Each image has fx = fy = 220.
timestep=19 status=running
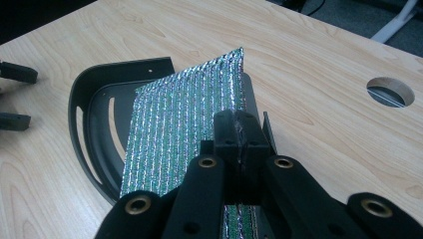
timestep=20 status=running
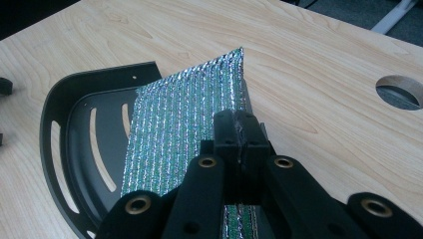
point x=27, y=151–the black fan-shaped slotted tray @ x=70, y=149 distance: 5.7 cm
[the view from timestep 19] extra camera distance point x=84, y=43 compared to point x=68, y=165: 13.8 cm
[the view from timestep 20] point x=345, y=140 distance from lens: 21.4 cm
